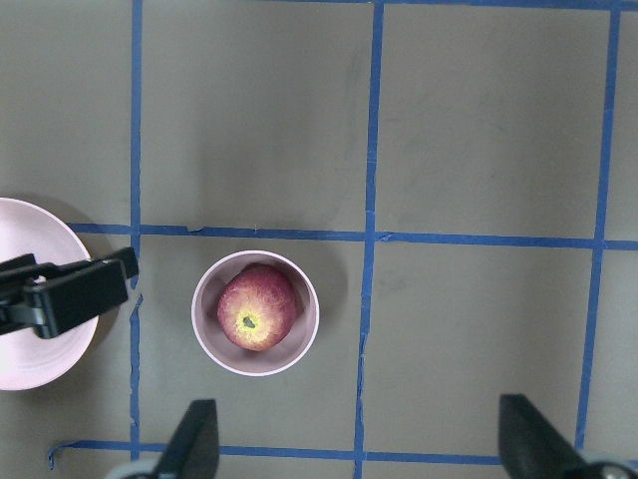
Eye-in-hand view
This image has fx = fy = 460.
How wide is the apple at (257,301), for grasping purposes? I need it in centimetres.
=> 7.7 centimetres.
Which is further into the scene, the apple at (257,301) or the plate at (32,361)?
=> The plate.
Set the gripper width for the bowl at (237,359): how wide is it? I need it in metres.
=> 0.119 metres.
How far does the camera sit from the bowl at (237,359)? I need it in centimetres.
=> 44.7 centimetres.
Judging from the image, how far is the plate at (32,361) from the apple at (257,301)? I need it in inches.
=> 10.4 inches.
